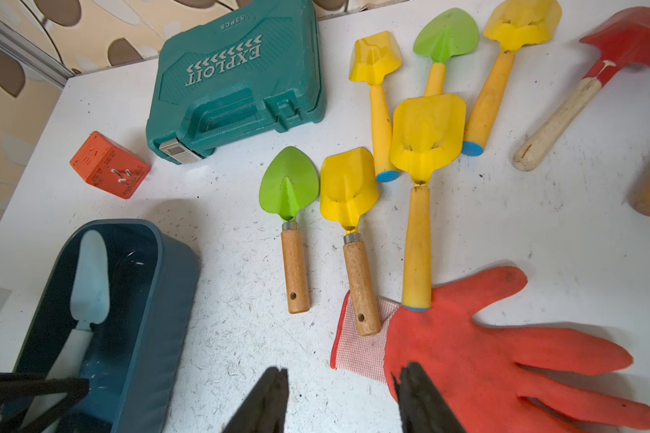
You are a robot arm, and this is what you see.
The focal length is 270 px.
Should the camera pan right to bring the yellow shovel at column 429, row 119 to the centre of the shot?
Yes
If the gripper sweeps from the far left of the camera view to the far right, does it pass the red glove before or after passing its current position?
After
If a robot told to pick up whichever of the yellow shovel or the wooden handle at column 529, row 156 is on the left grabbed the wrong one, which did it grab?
The wooden handle
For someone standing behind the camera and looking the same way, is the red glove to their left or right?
Right
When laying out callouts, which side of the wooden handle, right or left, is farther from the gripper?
Right
